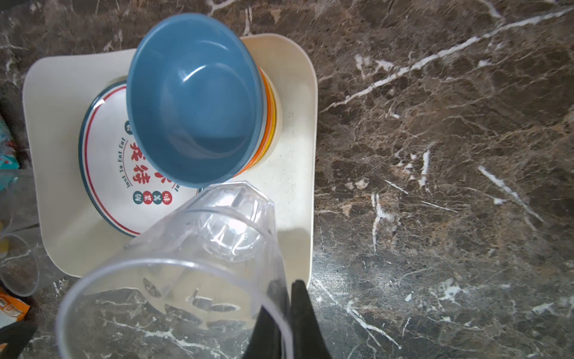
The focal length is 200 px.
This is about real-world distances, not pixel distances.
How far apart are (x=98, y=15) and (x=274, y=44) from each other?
12.58 inches

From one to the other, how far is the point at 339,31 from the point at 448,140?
0.172m

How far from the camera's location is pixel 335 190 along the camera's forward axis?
0.257m

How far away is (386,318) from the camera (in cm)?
26.2

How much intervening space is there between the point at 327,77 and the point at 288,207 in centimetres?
16.1

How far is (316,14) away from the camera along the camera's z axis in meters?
0.240

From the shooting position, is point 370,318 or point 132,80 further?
point 370,318

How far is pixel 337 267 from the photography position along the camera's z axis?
268 millimetres

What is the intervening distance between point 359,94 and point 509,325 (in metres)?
0.306

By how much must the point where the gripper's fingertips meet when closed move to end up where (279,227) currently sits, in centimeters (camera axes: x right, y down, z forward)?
(-1.0, 1.3, 18.0)

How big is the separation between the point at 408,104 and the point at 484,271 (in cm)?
20.2

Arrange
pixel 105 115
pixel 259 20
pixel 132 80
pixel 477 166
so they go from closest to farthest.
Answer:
pixel 132 80
pixel 477 166
pixel 259 20
pixel 105 115

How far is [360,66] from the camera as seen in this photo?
0.775ft

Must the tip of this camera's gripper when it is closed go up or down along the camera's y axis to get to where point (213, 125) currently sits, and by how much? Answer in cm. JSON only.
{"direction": "up", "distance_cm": 9.7}

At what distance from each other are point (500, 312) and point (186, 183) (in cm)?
36.7

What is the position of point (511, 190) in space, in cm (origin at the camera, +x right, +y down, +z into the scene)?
(24.5, 1.3, 21.8)

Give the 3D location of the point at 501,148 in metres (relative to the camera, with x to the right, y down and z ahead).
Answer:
(0.231, -0.030, 0.216)

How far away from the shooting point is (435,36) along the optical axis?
0.218 m

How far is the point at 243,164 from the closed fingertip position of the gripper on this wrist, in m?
0.087

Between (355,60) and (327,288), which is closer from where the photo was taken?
(355,60)

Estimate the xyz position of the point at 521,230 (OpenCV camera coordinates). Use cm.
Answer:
(25.8, 5.4, 22.0)

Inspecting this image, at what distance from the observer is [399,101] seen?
0.232m

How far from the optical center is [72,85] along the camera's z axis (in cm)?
26.7

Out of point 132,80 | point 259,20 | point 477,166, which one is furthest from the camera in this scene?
point 259,20

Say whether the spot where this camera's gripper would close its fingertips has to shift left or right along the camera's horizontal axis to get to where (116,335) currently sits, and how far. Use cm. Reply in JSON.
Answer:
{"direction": "left", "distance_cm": 8.0}

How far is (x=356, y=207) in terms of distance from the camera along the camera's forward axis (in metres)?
0.254

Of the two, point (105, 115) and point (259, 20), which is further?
point (105, 115)
